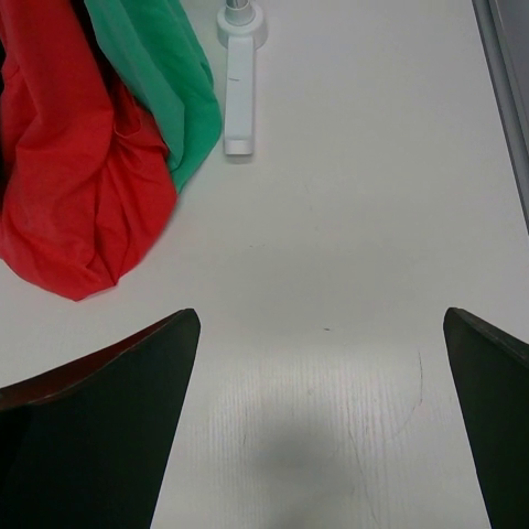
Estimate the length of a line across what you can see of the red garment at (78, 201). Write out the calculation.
Real size: about 22.4 cm
Endpoints: (76, 299), (83, 31)
Apparent size = sqrt((83 - 76)^2 + (299 - 31)^2) = 268 px
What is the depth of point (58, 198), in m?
0.379
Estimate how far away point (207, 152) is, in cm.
45.8
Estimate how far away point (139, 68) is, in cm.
34.0
